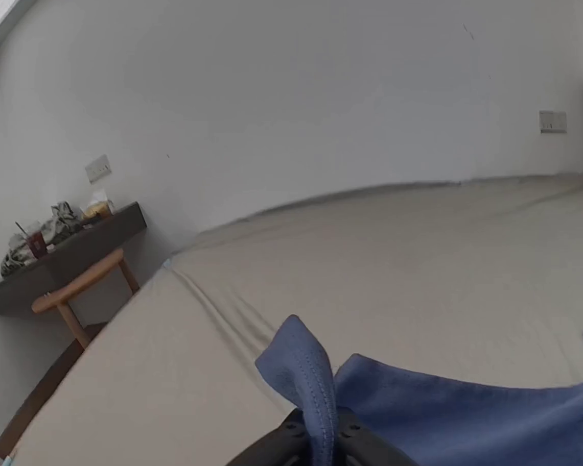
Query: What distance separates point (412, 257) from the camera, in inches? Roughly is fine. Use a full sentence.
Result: Relative to the camera, point (412, 257) sits at a depth of 23 in.
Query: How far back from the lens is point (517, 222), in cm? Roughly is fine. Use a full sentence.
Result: In camera coordinates, point (517, 222) has a depth of 62 cm.
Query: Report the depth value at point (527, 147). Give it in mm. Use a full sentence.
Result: Point (527, 147) has a depth from the camera of 998 mm.
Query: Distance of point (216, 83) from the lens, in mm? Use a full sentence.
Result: From the lens, point (216, 83) is about 1121 mm away.
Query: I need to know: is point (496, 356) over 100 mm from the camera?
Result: Yes
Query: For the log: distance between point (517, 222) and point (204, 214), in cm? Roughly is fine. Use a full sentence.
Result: Measured in 3D, the distance from point (517, 222) to point (204, 214) is 123 cm.
